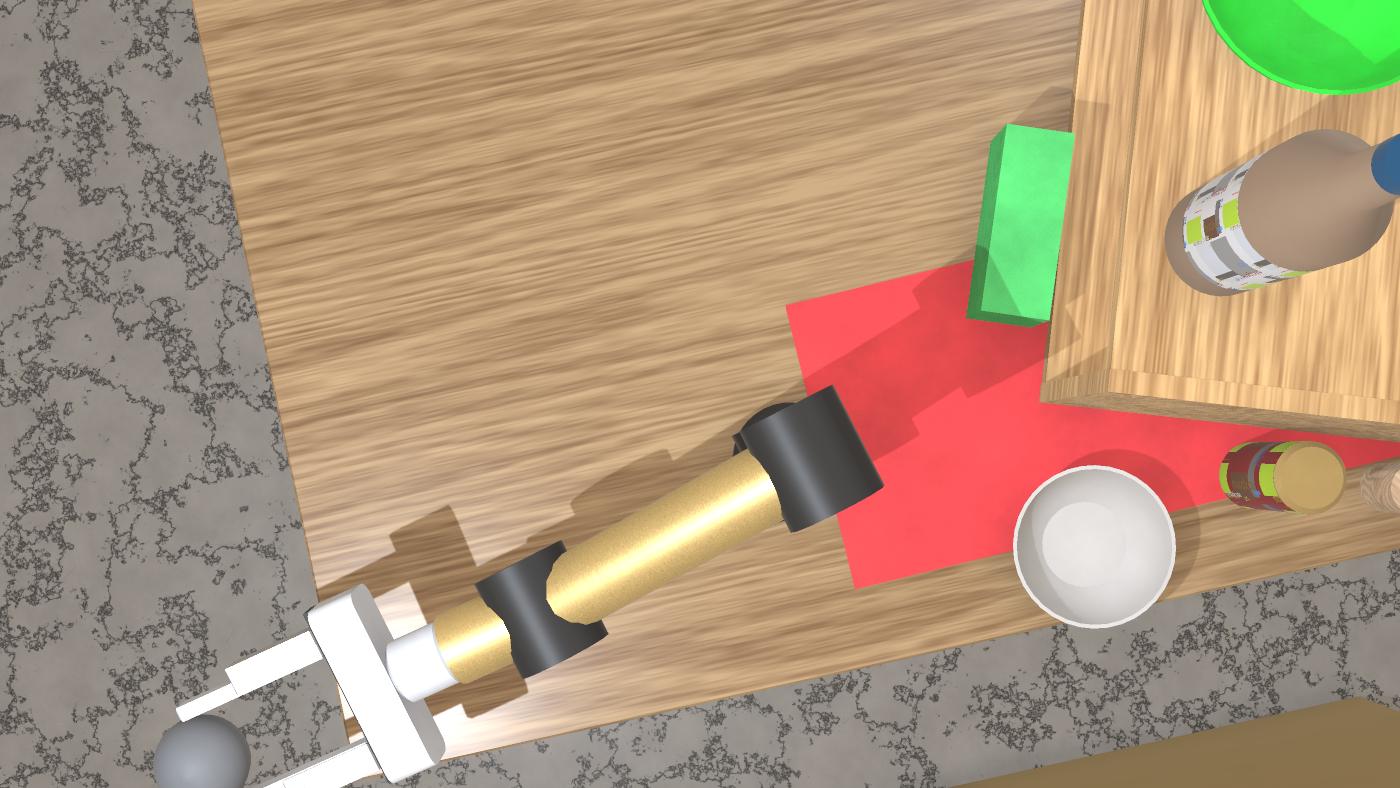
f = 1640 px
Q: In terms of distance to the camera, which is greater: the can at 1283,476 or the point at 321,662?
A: The point at 321,662.
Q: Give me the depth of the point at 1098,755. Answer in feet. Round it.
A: Approximately 7 feet.
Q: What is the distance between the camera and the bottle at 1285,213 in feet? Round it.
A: Approximately 3 feet.
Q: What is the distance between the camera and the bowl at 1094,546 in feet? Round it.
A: Approximately 4 feet.
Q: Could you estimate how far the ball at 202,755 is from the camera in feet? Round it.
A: Approximately 4 feet.
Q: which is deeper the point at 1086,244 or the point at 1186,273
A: The point at 1086,244.
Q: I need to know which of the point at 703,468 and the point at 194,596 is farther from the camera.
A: The point at 194,596.
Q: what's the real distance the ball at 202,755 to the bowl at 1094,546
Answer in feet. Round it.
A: Approximately 2 feet.
